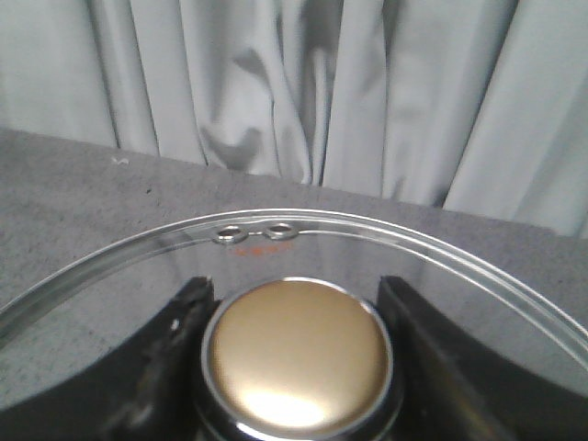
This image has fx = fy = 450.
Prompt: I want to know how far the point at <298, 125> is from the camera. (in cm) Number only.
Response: 57

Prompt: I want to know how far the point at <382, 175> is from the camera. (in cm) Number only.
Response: 58

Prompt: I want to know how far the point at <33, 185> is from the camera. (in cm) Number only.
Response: 55

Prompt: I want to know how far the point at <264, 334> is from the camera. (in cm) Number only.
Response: 9

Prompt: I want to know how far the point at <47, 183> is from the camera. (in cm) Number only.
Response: 56

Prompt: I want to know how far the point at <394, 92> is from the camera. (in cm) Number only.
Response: 54

